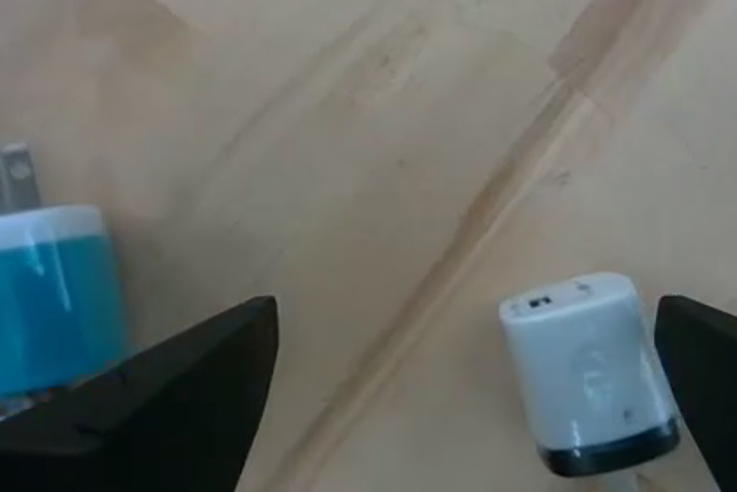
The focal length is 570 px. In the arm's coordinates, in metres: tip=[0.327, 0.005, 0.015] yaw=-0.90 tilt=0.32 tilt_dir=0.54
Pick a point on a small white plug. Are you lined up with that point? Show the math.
Small white plug: at (588, 374)
Going straight down, the gripper lands at: (456, 291)
Error right in the image ≈ 0.023 m
Error up in the image ≈ -0.012 m
Image right, in the arm's axes = (cos(yaw), sin(yaw)) = (cos(-0.90), sin(-0.90)) = (0.622, -0.783)
Image up, in the arm's axes = (-sin(yaw), cos(yaw)) = (0.783, 0.622)
Move = error right × image right + error up × image up = 0.023 × (0.622, -0.783) + (-0.012) × (0.783, 0.622) = (0.005, -0.025) m
New position = tip + move = (0.327, 0.005) + (0.005, -0.025) = (0.332, -0.020) m
Length of the move = √(0.005² + (-0.025)²) = 0.025 m
Lined up (within 0.02 m)? 0.025 ≥ 0.02, so no
